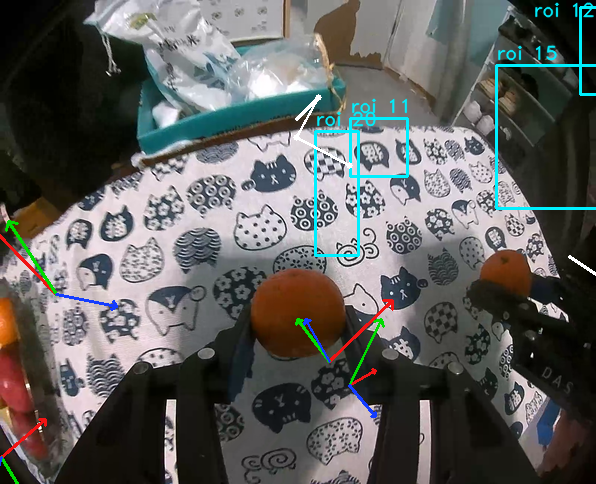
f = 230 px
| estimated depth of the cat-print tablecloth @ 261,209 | 18.5 cm. |
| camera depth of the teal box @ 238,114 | 28.3 cm. |
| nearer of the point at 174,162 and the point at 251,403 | The point at 251,403. |
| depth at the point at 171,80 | 25.8 cm. |
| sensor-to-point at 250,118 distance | 29.8 cm. |
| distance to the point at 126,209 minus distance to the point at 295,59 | -11.8 cm. |
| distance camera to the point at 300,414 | 13.0 cm. |
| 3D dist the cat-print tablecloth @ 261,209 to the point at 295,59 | 30.0 cm. |
